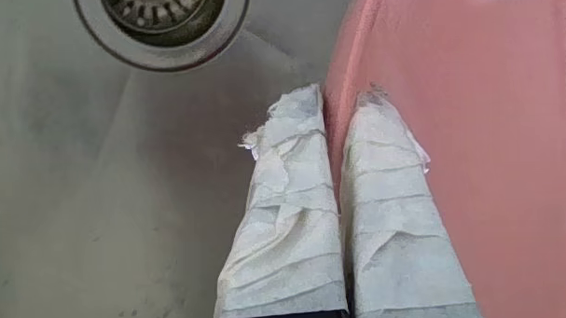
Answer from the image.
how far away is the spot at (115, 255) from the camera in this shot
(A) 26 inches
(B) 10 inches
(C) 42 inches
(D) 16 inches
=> D
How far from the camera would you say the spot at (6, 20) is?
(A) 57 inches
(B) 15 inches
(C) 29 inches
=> B
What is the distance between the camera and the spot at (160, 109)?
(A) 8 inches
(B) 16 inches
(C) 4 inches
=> B
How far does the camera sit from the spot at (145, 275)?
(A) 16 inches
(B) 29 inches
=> A
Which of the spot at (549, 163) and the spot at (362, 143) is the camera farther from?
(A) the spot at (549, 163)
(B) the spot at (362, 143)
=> A
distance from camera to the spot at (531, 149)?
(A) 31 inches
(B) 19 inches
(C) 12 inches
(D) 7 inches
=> D
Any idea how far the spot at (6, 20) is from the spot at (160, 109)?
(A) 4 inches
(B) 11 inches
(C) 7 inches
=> A
